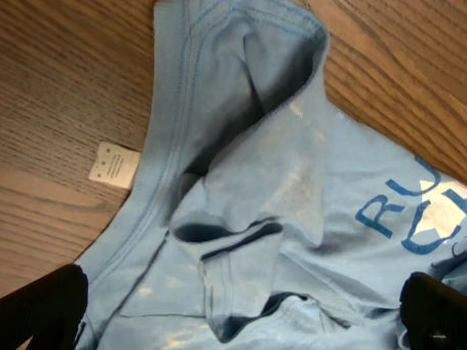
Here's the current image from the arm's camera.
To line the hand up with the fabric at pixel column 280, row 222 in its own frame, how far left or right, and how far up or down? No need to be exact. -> 2cm right / 5cm down
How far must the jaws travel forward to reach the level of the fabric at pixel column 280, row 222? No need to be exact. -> 10cm
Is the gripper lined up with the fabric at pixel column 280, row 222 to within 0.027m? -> No
